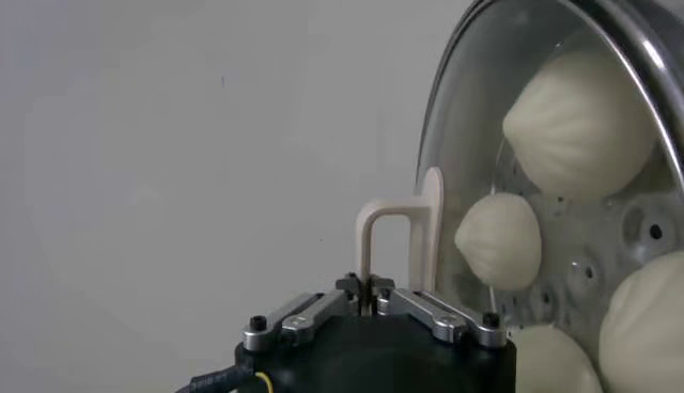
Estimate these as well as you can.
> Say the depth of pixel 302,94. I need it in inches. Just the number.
19.2
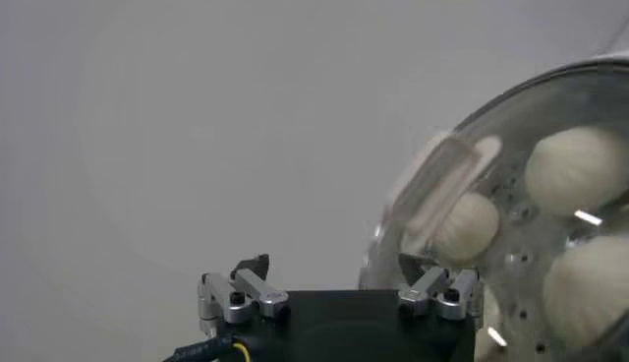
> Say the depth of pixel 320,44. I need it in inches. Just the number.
21.2
